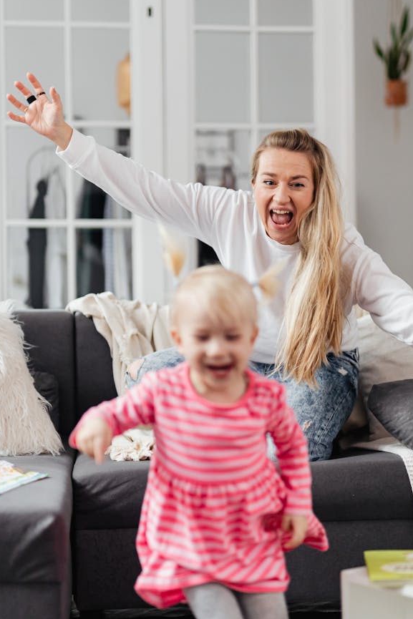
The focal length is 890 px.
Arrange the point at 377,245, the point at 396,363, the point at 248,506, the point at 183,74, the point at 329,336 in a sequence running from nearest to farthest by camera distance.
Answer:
the point at 248,506 → the point at 329,336 → the point at 396,363 → the point at 183,74 → the point at 377,245

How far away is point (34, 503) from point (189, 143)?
1823 mm

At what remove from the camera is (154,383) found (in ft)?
4.70

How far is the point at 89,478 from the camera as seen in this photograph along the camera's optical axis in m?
2.05

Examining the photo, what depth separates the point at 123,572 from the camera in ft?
6.65

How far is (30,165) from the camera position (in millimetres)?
3222

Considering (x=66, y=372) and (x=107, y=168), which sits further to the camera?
(x=66, y=372)

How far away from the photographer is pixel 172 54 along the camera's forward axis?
321 cm

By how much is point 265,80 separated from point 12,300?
50.1 inches

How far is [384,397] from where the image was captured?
7.40 ft

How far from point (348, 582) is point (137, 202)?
3.82 ft

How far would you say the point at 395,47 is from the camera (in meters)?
4.40

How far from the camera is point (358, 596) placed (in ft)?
4.95

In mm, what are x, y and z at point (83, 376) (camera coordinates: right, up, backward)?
(-368, -199, -2663)

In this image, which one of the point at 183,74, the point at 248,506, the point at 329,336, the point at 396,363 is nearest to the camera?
the point at 248,506

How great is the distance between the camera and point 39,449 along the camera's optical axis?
235 cm

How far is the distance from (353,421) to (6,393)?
96 cm

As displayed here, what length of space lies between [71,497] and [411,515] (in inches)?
31.5

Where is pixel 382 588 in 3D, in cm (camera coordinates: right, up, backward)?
(29, -46, -146)

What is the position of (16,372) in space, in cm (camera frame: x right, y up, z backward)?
(-52, -17, -245)

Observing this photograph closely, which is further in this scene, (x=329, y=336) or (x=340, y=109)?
(x=340, y=109)

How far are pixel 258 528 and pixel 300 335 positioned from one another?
0.74m

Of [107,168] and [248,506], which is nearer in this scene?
[248,506]
